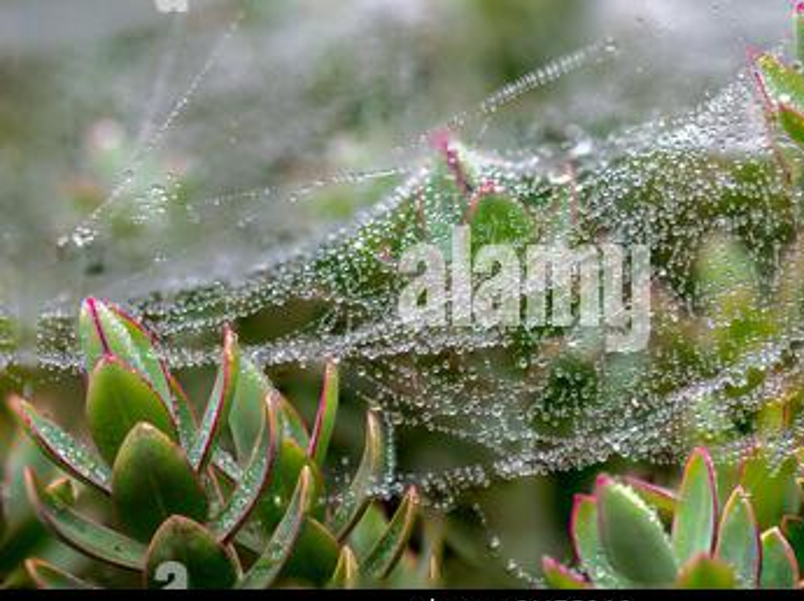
I'd like to know the distance between the rosette of leaves located at <206, 476> and the fleshy leaf located at <250, 483>. Give it in centimetres.

1.1 cm

how far the succulent plant located at <686, 546> from the spot at <402, 234>
Give it in centimetres.

8.5 cm

Find the depth of the rosette of leaves located at <206, 476>. Give it in centimetres.

27.1 cm

